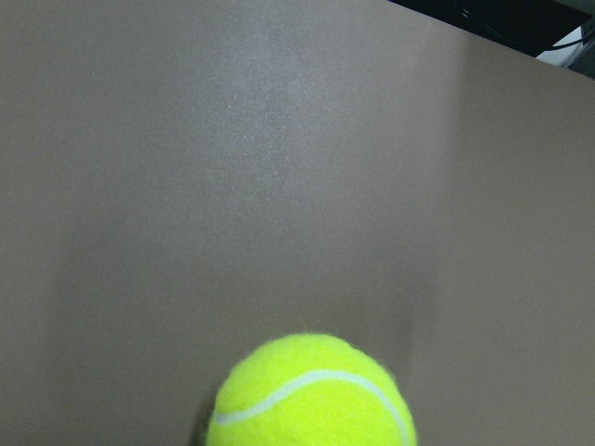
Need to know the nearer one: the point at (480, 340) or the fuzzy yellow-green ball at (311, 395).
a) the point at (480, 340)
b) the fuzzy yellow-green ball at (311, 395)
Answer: b
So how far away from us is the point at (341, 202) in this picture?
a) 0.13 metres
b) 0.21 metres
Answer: b
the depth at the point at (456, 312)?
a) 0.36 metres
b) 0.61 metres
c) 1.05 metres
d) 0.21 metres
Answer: d
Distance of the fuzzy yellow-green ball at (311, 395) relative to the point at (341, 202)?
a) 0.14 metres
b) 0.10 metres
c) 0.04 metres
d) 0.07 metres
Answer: b
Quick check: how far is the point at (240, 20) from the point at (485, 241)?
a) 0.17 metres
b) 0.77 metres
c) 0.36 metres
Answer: a
